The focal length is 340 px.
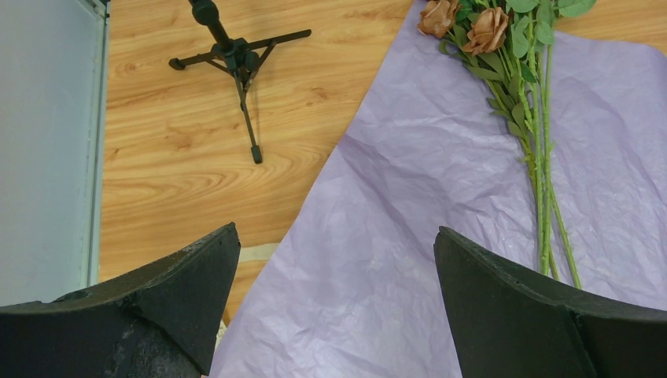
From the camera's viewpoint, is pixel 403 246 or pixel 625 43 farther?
pixel 625 43

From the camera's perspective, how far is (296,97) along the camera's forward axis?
1.413 feet

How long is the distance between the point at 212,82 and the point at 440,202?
0.327 metres

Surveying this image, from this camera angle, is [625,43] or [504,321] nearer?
[504,321]

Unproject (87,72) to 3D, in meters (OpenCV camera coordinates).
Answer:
(-0.376, -0.179, 0.501)

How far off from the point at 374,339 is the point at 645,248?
0.295 m

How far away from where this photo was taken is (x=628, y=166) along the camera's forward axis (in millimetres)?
366

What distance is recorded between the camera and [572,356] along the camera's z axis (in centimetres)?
6.3

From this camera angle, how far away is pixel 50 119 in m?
0.427

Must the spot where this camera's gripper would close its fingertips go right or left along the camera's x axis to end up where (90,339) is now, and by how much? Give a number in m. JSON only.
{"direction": "left", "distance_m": 0.042}

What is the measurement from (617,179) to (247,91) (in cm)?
43.8

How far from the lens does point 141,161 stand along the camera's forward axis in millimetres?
426

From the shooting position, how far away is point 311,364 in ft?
0.951

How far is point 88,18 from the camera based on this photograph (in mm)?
513

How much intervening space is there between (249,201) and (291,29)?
0.793 ft

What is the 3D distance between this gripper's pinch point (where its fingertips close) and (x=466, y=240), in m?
0.054

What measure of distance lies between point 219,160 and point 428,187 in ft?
0.827

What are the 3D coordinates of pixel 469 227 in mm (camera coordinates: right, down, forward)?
(138, 38, 360)

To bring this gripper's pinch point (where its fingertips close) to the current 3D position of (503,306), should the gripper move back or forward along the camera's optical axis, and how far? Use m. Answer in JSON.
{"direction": "back", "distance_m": 0.061}

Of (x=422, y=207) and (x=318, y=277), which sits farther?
(x=422, y=207)

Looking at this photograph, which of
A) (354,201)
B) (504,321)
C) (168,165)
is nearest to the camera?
(504,321)

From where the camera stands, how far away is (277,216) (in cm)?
39.3

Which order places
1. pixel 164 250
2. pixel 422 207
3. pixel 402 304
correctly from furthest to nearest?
pixel 164 250 → pixel 422 207 → pixel 402 304

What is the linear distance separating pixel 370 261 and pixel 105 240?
0.321 meters

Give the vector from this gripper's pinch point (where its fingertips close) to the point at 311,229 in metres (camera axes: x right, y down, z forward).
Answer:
(-0.025, 0.019, 0.182)

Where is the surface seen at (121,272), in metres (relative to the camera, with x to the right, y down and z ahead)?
(-0.253, 0.092, 0.392)

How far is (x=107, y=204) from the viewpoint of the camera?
41.5 centimetres
